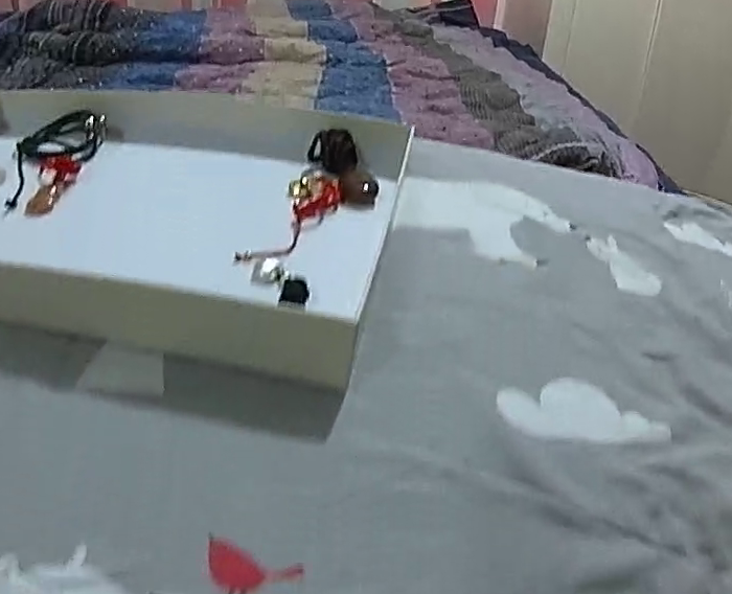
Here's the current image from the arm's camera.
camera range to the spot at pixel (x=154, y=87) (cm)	132
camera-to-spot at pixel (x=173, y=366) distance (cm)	25
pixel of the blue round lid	Can't see any blue round lid
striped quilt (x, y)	(x=289, y=42)
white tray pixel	(x=69, y=288)
